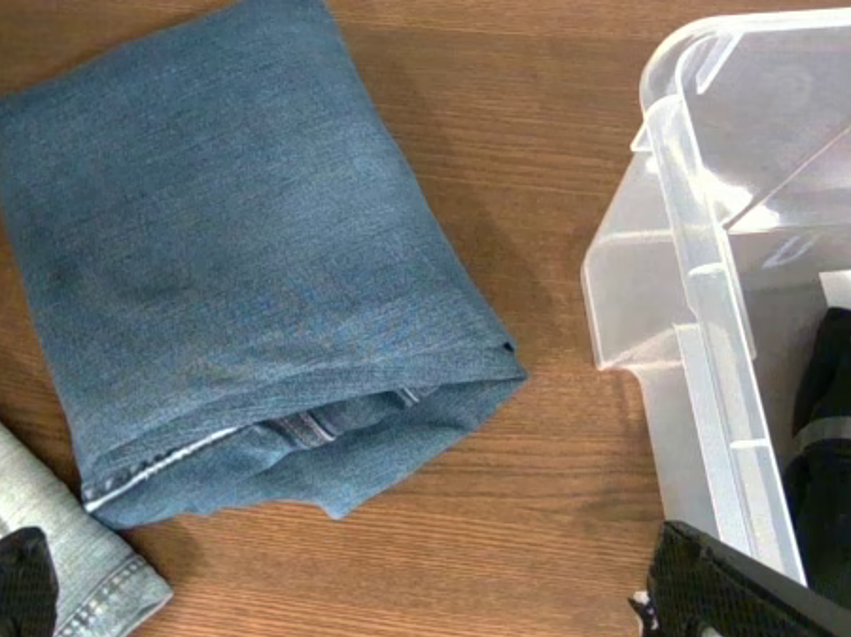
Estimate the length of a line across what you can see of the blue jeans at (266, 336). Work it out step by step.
Physical size: about 25.2 cm
Edges: (154, 36), (333, 514)
Size in pixels = sqrt((333 - 154)^2 + (514 - 36)^2) = 510 px
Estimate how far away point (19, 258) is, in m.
0.280
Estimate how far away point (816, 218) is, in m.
0.300
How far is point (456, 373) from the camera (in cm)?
26.6
